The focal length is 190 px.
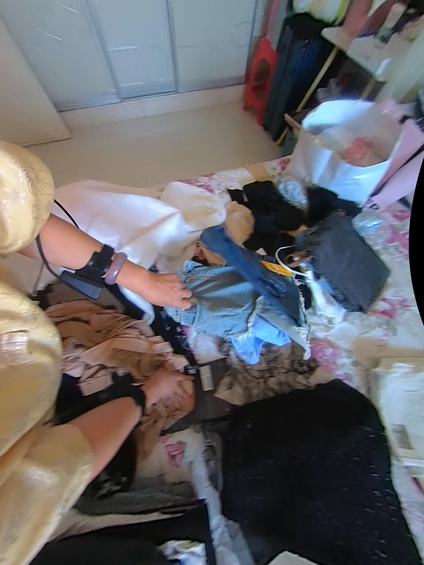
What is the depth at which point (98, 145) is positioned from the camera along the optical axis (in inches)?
67.68

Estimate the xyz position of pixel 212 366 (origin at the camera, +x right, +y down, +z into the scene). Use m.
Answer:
(0.000, 0.270, 0.602)

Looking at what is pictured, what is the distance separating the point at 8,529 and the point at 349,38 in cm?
197.3

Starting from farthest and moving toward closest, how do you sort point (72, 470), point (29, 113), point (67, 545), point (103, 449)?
1. point (29, 113)
2. point (67, 545)
3. point (103, 449)
4. point (72, 470)

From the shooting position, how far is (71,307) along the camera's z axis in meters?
0.56

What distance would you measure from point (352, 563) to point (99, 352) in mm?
668

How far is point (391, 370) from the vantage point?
56.5 cm

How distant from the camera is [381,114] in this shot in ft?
2.24

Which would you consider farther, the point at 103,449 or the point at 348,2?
the point at 348,2

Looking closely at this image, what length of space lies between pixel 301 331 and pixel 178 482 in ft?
1.69

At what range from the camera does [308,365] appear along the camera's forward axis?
596 millimetres

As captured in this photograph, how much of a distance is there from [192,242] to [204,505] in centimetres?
71.3

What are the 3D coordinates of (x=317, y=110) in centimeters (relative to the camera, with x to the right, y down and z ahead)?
(43.0, -69.9, 75.9)

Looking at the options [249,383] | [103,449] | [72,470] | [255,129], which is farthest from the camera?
[255,129]

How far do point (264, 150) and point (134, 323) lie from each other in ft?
6.09

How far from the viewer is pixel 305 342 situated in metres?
0.49

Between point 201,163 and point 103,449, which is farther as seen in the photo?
point 201,163

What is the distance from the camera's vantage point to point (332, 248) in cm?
62.3

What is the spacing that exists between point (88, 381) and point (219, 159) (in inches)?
79.48

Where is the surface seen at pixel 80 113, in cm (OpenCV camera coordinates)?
(-108.4, -139.9, 154.3)

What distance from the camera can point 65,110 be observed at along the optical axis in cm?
151.4

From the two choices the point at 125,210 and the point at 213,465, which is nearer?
the point at 213,465

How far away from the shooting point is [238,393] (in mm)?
538
